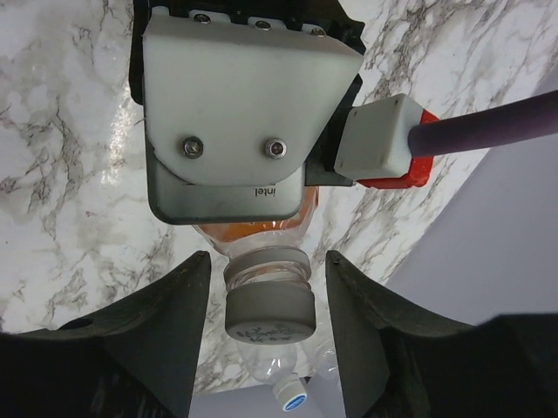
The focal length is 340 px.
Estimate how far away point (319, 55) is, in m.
0.083
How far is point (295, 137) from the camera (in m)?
0.086
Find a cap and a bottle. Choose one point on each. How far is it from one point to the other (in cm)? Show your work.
Cap: pixel (289, 392), depth ~ 35.6 cm
Bottle: pixel (270, 363), depth ~ 38.6 cm
Offset across the image ~ 2.7 cm
Depth offset = 38.6 - 35.6 = 3.0 cm
Total distance = sqrt(offset across the image**2 + depth offset**2) = sqrt(2.7**2 + 3.0**2) = 4.0 cm
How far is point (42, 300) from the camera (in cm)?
40.5
